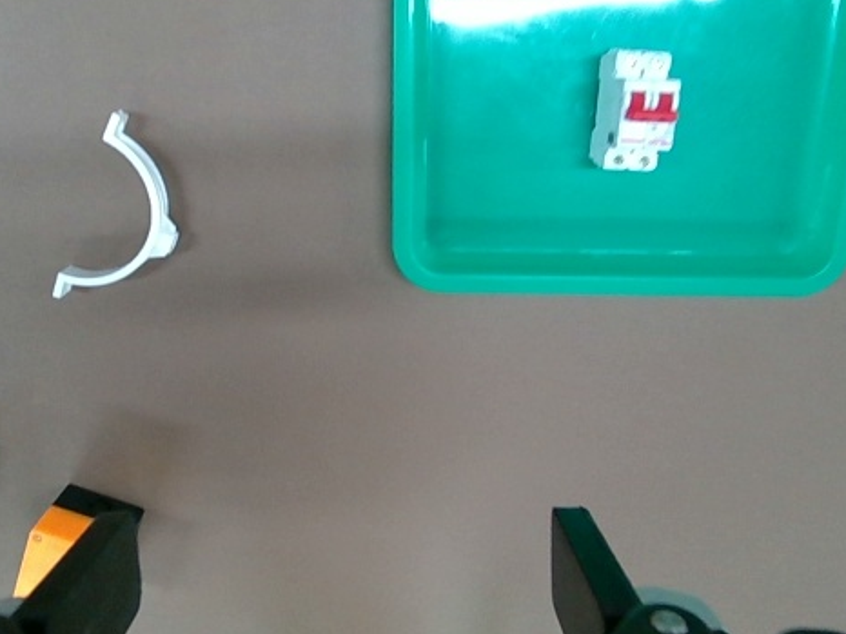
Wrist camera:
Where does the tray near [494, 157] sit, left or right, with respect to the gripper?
right
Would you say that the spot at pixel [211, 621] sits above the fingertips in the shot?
no
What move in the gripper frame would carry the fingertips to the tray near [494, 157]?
right: 9.1 cm, up: 9.8 cm and forward: 36.7 cm
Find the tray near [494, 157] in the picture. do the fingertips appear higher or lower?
lower
